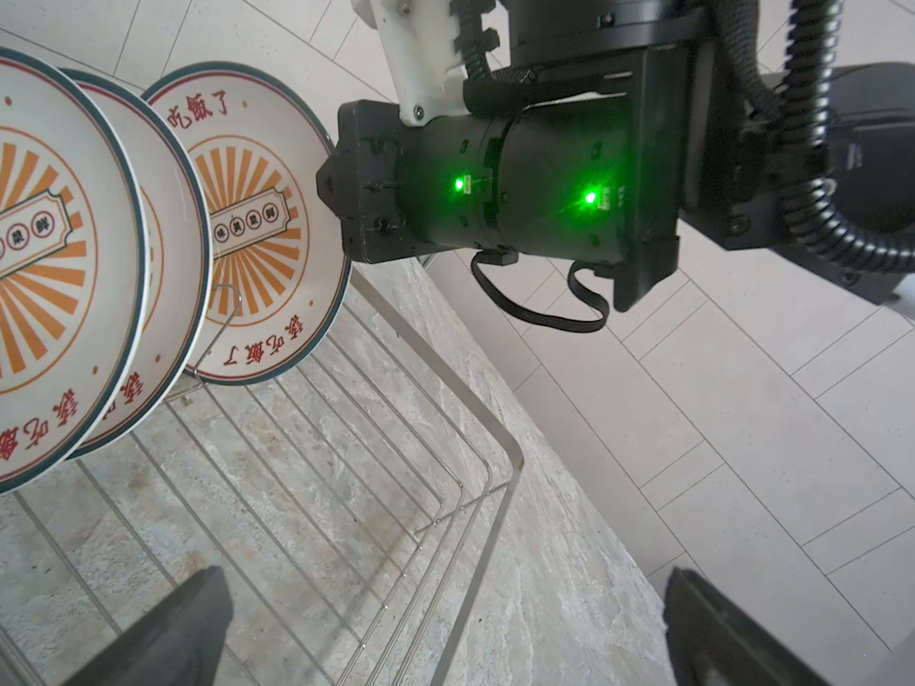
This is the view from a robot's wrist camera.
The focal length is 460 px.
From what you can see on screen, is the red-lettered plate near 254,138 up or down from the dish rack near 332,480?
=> up
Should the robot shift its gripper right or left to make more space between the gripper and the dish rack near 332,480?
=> right
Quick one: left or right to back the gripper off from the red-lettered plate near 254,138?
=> right
